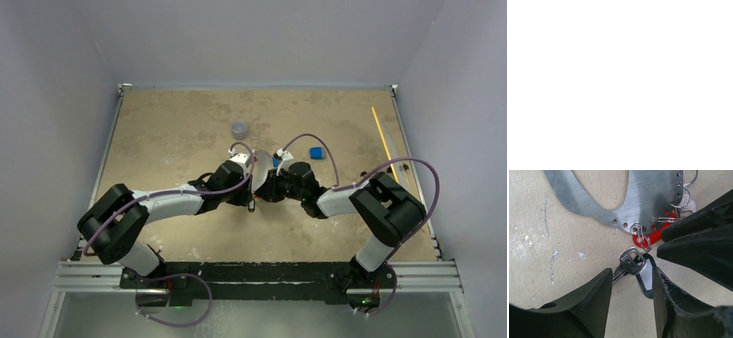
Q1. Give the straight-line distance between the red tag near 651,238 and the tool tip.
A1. 38 millimeters

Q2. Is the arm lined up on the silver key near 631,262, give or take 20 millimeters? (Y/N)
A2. Y

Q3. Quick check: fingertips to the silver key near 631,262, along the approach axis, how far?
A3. 15 millimeters

